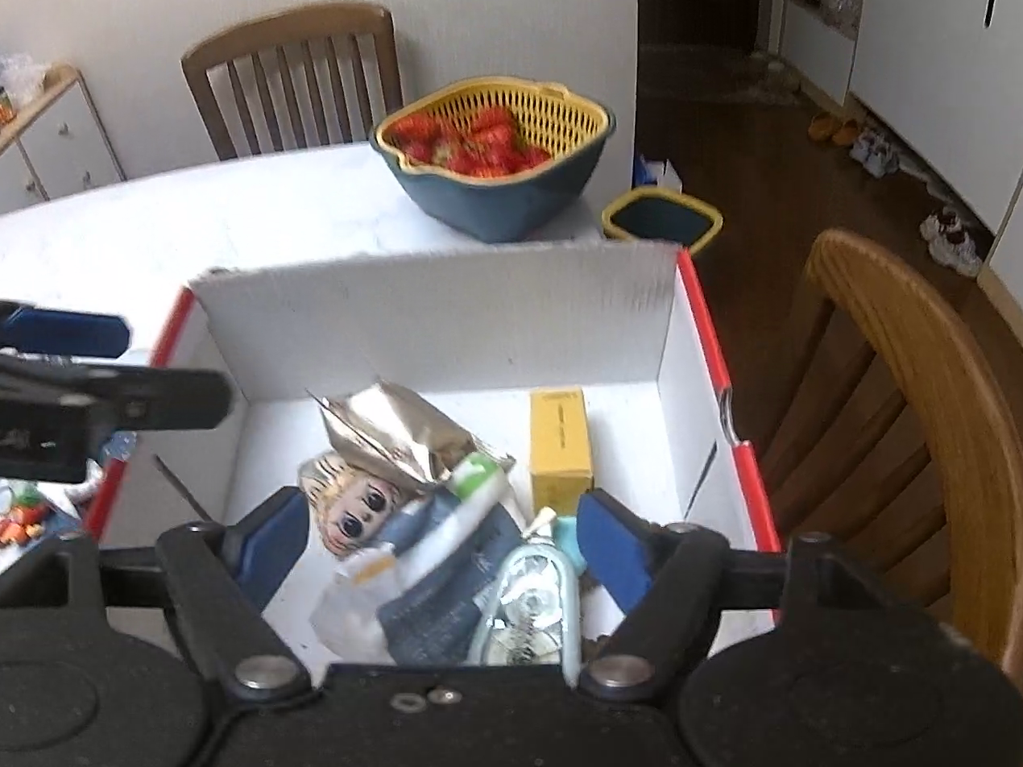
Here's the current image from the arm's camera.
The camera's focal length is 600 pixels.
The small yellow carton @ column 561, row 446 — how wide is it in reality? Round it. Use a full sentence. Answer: A grasp on the small yellow carton @ column 561, row 446 requires a jaw opening of about 3 cm.
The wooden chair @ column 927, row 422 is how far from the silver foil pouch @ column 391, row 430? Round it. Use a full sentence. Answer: The straight-line distance between the silver foil pouch @ column 391, row 430 and the wooden chair @ column 927, row 422 is 39 cm.
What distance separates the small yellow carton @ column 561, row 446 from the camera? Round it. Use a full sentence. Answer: From the viewpoint of this photo, the small yellow carton @ column 561, row 446 is 29 cm away.
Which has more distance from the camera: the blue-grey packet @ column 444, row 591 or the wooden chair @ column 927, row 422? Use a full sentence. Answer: From the camera's viewpoint, the farther of the wooden chair @ column 927, row 422 and the blue-grey packet @ column 444, row 591 is the wooden chair.
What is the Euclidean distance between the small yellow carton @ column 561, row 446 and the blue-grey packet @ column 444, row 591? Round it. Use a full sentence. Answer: Measured point to point, the small yellow carton @ column 561, row 446 and the blue-grey packet @ column 444, row 591 are 9 cm apart.
